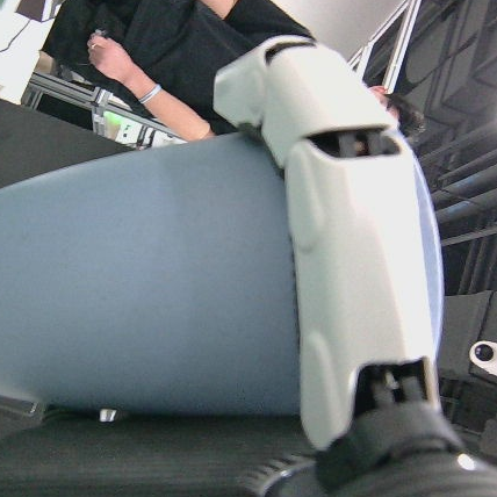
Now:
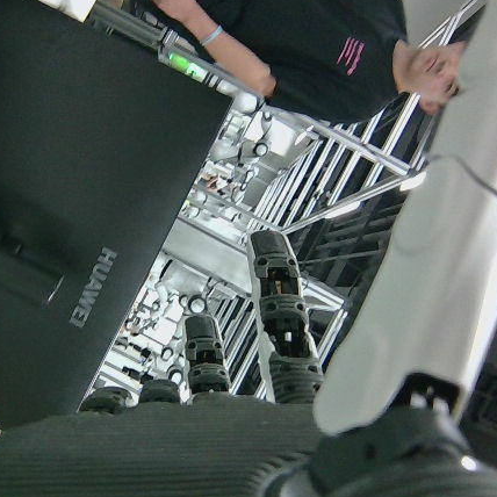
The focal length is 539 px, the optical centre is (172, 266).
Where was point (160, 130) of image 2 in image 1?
hidden
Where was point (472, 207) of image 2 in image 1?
moved
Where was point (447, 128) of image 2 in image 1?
moved
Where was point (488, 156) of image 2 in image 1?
moved
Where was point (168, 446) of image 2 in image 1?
on the gripper
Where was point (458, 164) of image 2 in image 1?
moved
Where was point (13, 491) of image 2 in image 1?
on the gripper
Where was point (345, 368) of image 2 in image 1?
on the gripper
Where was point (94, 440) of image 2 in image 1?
on the gripper
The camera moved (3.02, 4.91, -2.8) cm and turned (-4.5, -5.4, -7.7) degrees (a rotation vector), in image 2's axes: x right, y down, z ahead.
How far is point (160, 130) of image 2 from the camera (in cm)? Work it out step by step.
Match in image 1: hidden, so can't triangulate
Depth by eye: about 57.2 cm
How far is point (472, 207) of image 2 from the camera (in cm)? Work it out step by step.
Match in image 1: it moved, so can't triangulate
Depth by eye: about 7.0 cm
